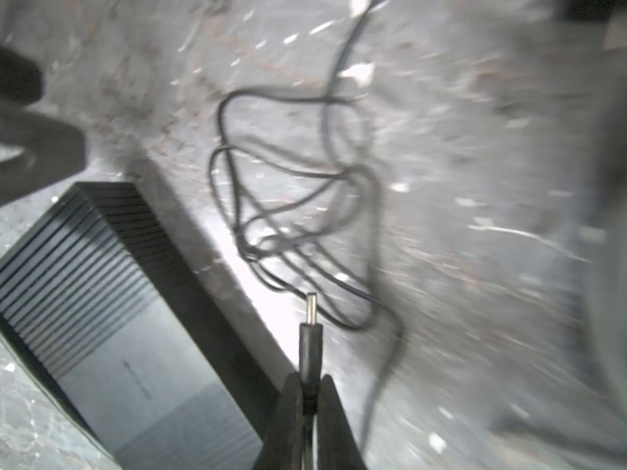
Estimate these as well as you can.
- depth at the switch at pixel (115, 325): 105 millimeters
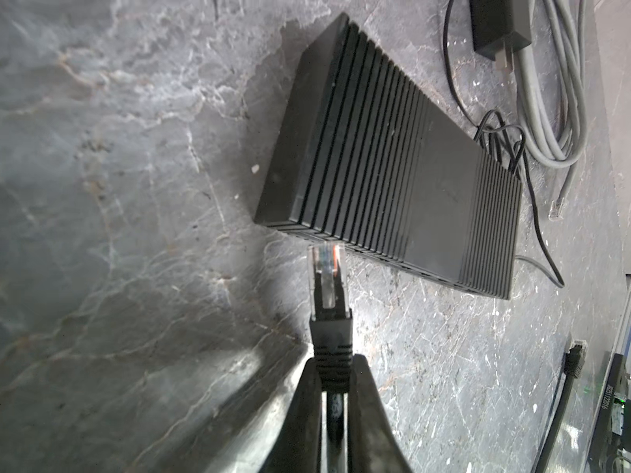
- depth at the power adapter at pixel (499, 28): 160 millimeters
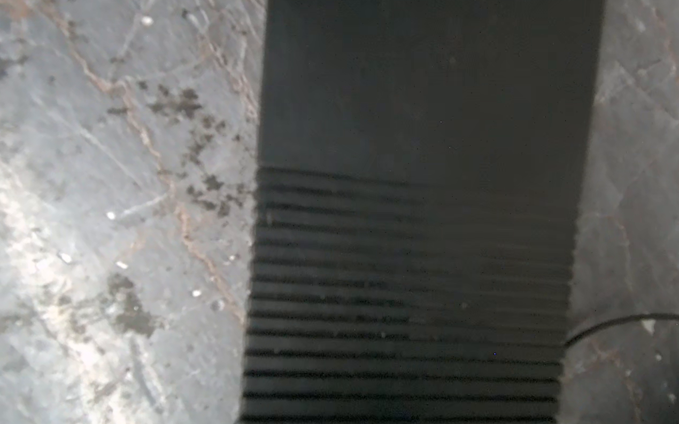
- depth at pixel (44, 27): 90 millimeters
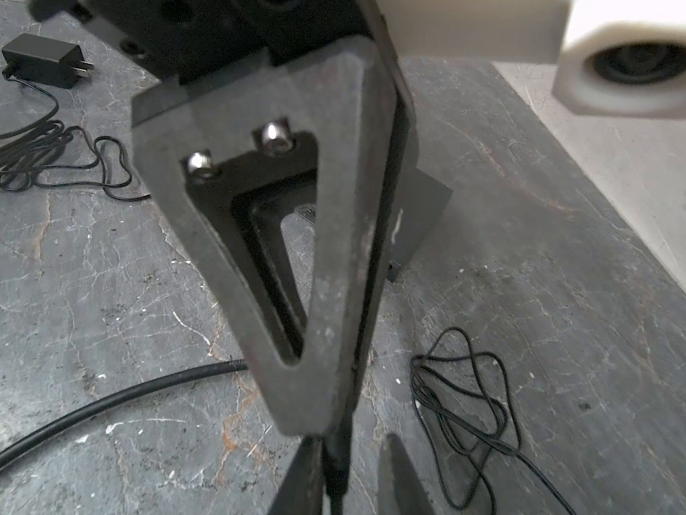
- depth at the thin lead at pixel (336, 470): 99 millimeters
